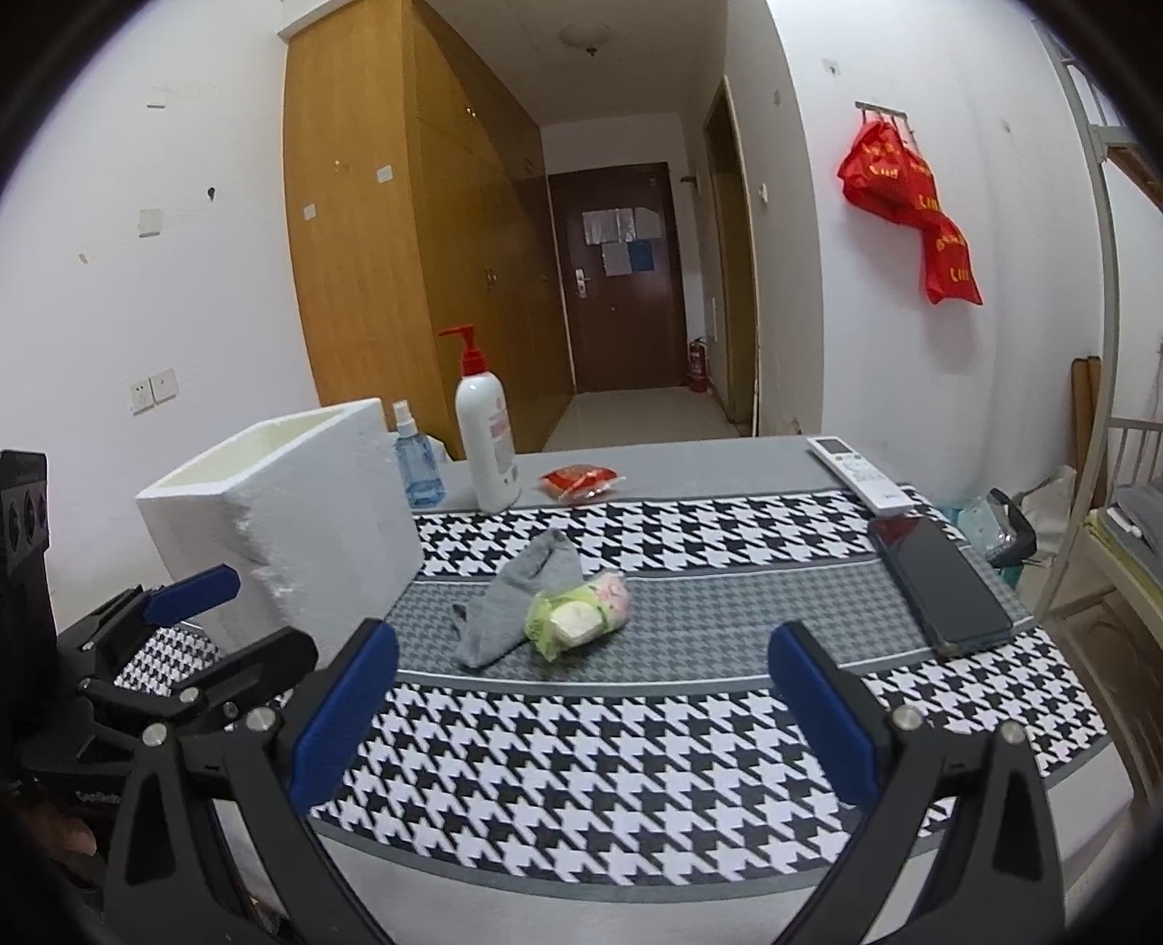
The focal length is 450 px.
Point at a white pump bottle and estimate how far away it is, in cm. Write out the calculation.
Position in the image: (485, 437)
Opposite edges: (465, 326), (500, 511)
Size in pixels = √((500 − 465)² + (511 − 326)²) = 188 px
True size ≈ 19.9 cm
Distance = focal length × true size / size in pixels = 450 × 19.9 / 188 = 47.6 cm
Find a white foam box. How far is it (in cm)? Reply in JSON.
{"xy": [291, 524], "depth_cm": 23.8}
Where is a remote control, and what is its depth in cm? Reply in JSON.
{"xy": [858, 473], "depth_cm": 41.0}
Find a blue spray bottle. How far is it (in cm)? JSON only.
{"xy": [416, 462], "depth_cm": 50.3}
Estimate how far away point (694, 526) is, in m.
0.402
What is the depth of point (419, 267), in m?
1.309
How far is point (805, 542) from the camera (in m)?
0.353
